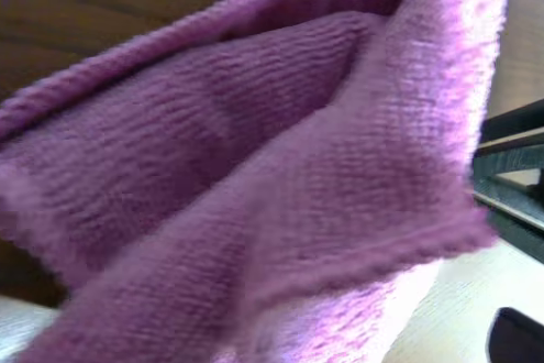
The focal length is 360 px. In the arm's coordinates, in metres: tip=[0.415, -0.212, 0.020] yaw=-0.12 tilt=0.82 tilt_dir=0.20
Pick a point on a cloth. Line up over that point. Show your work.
Cloth: at (175, 163)
Where the gripper would land: (244, 284)
Error right in the picture ≈ -0.023 m
Error up in the picture ≈ 0.043 m
Picture right, in the arm's axes = (cos(yaw), sin(yaw)) = (cos(-0.12), sin(-0.12)) = (0.993, -0.120)
Picture up, in the arm's axes = (-sin(yaw), cos(yaw)) = (0.120, 0.993)
Move = error right × picture right + error up × picture up = -0.023 × (0.993, -0.120) + 0.043 × (0.120, 0.993) = (-0.018, 0.045) m
New position = tip + move = (0.415, -0.212) + (-0.018, 0.045) = (0.397, -0.167) m
Length of the move = √((-0.018)² + 0.045²) = 0.048 m
Lined up already (within 0.02 m)? 0.048 ≥ 0.02, so no
